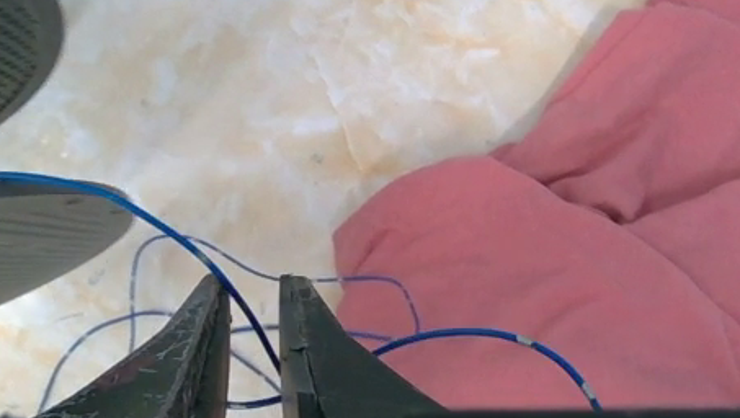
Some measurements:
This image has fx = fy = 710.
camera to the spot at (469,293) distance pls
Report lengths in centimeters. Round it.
32 cm
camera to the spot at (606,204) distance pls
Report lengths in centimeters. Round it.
33 cm
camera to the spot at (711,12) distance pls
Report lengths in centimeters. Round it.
38 cm
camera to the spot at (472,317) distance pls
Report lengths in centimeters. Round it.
31 cm
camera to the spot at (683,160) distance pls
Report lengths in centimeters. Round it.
37 cm
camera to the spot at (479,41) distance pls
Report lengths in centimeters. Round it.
39 cm
